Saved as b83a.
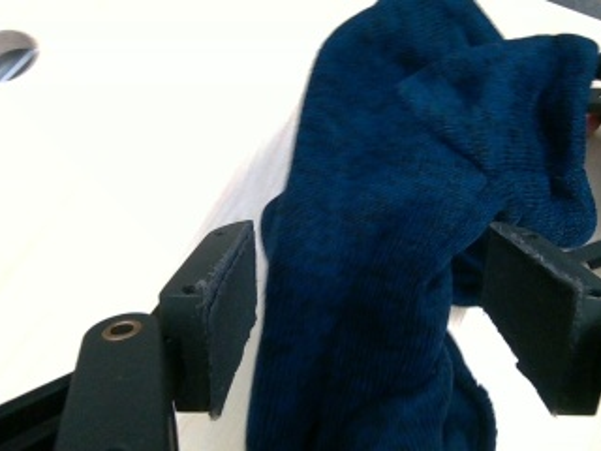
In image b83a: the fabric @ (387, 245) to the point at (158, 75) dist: 9.7 inches
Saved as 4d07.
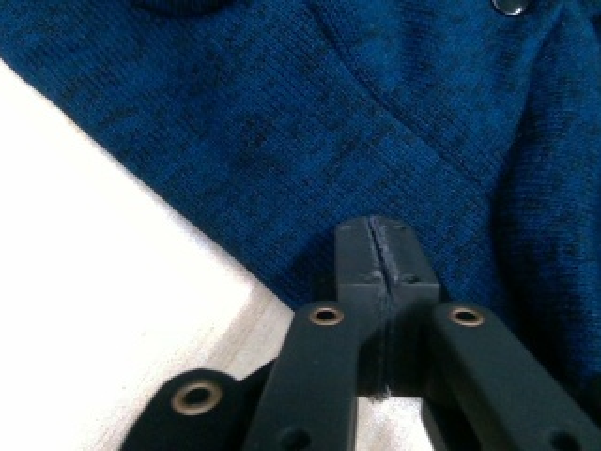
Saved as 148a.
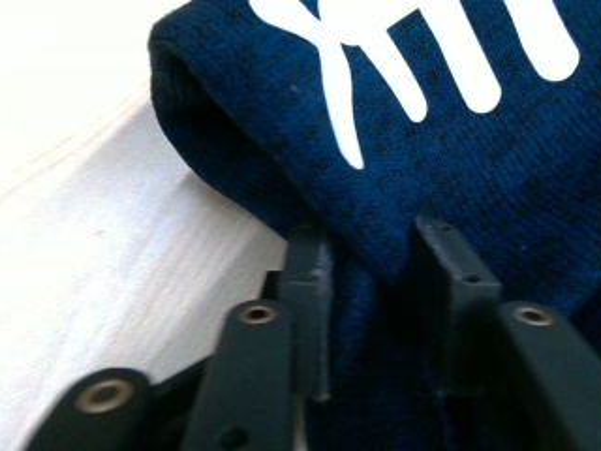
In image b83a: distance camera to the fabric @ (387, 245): 5.4 inches
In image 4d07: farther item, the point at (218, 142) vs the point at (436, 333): The point at (218, 142)
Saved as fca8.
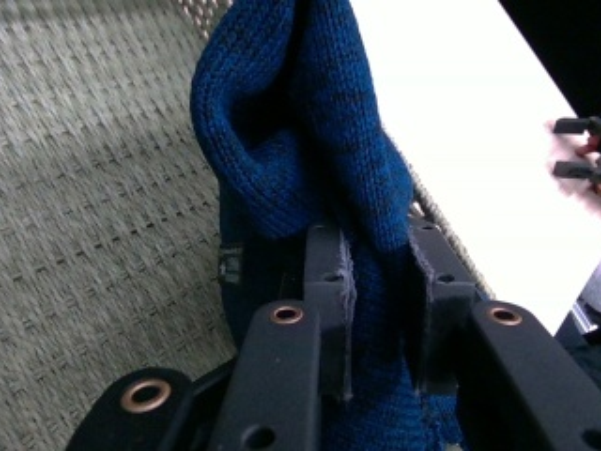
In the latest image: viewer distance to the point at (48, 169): 10.0 inches
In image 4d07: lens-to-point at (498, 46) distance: 5.3 inches
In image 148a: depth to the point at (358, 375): 3.4 inches
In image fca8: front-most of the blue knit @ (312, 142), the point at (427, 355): The point at (427, 355)
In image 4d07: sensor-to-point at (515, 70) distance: 5.2 inches
